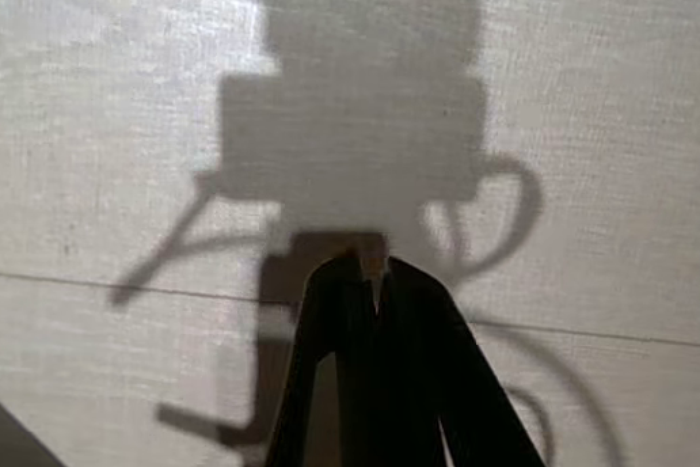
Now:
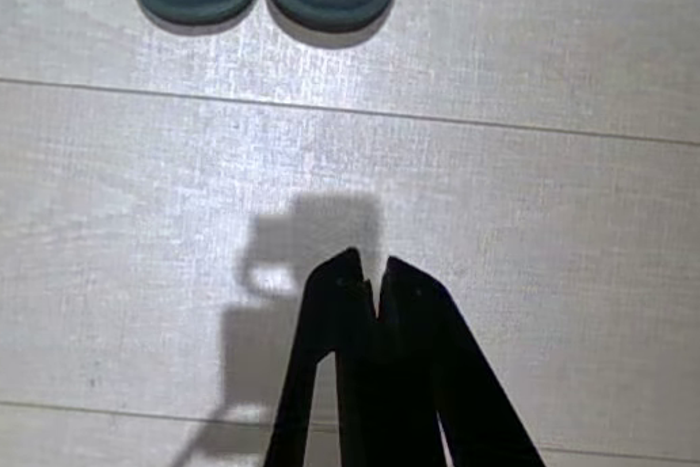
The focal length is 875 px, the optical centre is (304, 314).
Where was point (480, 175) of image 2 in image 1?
out of view
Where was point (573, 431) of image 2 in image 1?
[633, 316]
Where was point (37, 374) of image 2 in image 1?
out of view
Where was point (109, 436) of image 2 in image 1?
[88, 311]
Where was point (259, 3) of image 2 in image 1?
out of view
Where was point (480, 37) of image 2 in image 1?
out of view
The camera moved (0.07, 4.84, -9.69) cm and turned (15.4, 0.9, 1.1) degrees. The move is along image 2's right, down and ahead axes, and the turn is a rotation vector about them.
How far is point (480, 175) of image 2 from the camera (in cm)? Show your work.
Match in image 1: out of view, so can't triangulate
Estimated depth: about 53.3 cm
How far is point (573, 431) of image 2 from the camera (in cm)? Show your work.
Match in image 1: (633, 316)
Lens distortion: small
With the camera's turn undone = (633, 316) rotated by (-15.4, -0.9, -1.1) degrees = (631, 550)
Parallax in y = 550 - 431 = 119 px
Pixels from centre = 550 - 314 = 236 px
Depth = (focal length * move down - pixels from centre * move ahead) / parallax = (875 * 4.84 - 236 * (-9.69)) / 119 = (4235 - (-2286.84)) / 119 = 6521.84 / 119 = 54.8 cm
